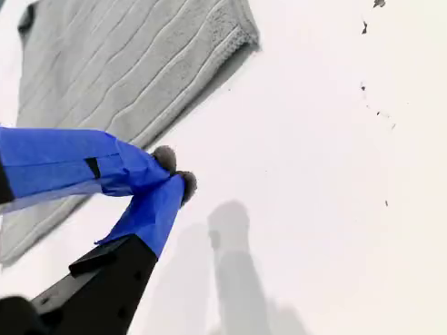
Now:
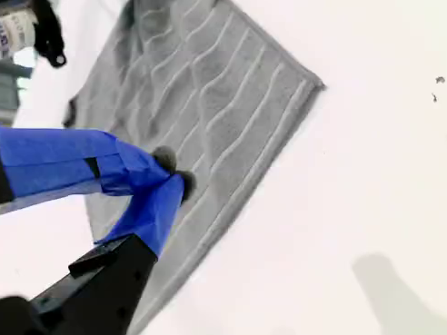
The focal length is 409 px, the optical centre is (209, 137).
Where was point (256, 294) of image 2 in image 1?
hidden
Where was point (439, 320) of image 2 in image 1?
[284, 329]
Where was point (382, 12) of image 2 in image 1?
out of view
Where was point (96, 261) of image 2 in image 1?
on the gripper
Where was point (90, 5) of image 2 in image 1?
out of view
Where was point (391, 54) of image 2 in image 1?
out of view
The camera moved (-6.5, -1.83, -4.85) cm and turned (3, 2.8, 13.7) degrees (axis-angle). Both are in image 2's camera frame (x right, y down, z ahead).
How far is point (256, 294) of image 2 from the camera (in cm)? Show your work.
Same point in image 1: hidden, so can't triangulate
Estimated depth: about 24.4 cm
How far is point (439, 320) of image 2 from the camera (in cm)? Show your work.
Same point in image 1: (284, 329)
Lens distortion: small
Corrected for the turn = (284, 329) rotated by (-3, -2.8, -13.7) degrees = (312, 332)
Shift in x = 312 - 439 = -127 px
Pixels from centre = 312 - 209 = 103 px
Depth = (focal length * move right - pixels from centre * move ahead) / shift = (409 * (-6.5) - 103 * (-4.85)) / (-127) = (-2658.5 - (-499.55)) / (-127) = -2158.95 / (-127) = 17.0 cm
